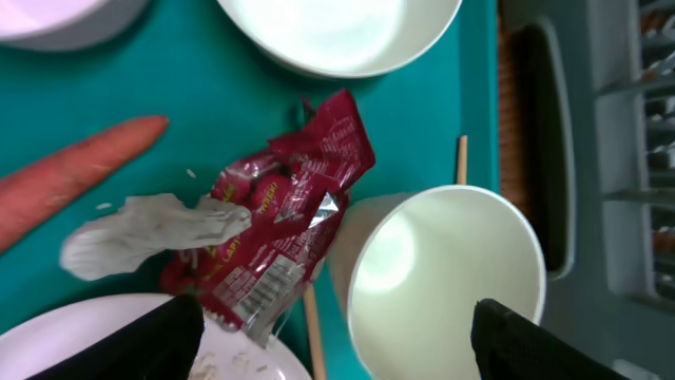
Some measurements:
Input: Distance of the crumpled white wrapper at (148, 232) from the lens? Report lengths in centimeters.
Output: 14.8 cm
Input: Report the depth value at the spot at (113, 168). Report lengths in centimeters.
Output: 15.8 cm
Input: distance camera the small white cup at (443, 280)
Report lengths in centimeters.
Output: 16.6 cm
Input: Estimate the distance from the camera to the orange carrot at (74, 173). Report lengths in centimeters.
Output: 14.9 cm
Input: Could you estimate how far the shiny red wrapper at (286, 221) is from the camera? Report lengths in centimeters.
Output: 16.4 cm
Input: Of the spot at (526, 197) and the spot at (65, 117), which has the smaller depth?
Output: the spot at (65, 117)
